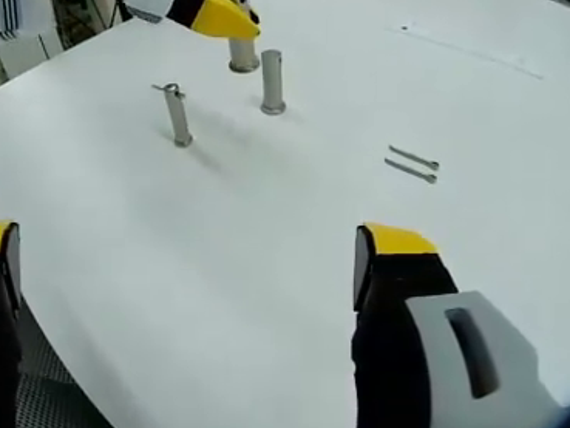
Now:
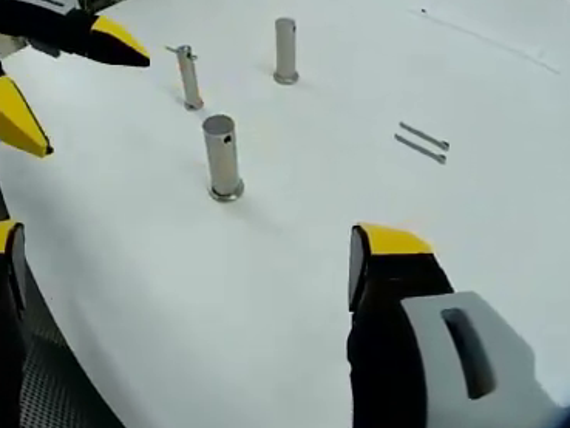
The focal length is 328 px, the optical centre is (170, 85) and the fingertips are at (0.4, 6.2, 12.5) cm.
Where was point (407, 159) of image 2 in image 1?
[397, 182]
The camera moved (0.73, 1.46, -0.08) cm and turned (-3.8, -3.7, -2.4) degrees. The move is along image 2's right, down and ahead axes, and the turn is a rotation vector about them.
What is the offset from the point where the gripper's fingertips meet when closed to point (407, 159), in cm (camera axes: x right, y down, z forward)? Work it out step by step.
Match in image 1: (397, 182)
Lens distortion: too large to triangulate
Estimated depth ≈ 20.6 cm
Right of the camera ≈ 18.8 cm
Down from the camera ≈ 5.9 cm
Offset = (right, down, depth) - fingertips = (18.8, 5.9, 20.6) - (0.4, 6.2, 12.5) = (18.4, -0.3, 8.1) cm
Would the fingertips close on that exact spot? no
